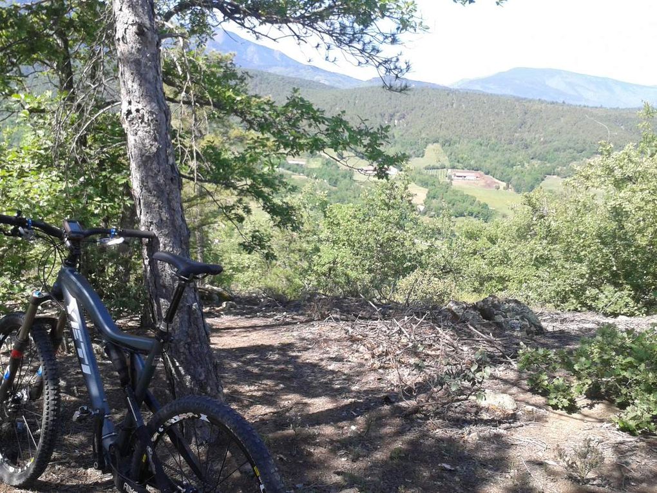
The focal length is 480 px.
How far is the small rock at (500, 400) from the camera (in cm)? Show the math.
Edges: (478, 399), (517, 407)
Actual span: about 31.4 cm
Span in pixels = sqrt((517 - 478)^2 + (407 - 399)^2) = 40 px
Distance from the camera = focal length * actual span / span in pixels = 480 * 31.4 / 40 = 376.8 cm
